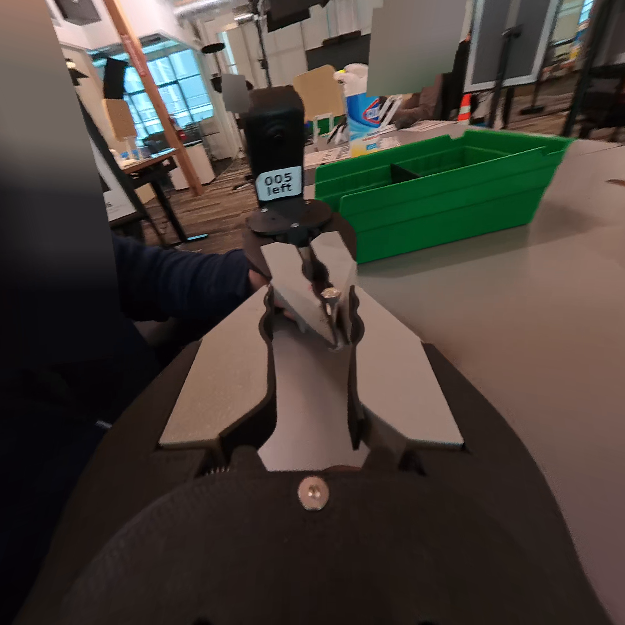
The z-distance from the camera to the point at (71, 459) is 216 millimeters.
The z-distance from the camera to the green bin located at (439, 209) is 337 millimeters.
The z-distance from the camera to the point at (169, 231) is 3439 millimeters.
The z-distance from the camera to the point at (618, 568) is 123 millimeters.
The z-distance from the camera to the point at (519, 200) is 346 millimeters.
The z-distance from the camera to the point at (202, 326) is 449 millimeters.
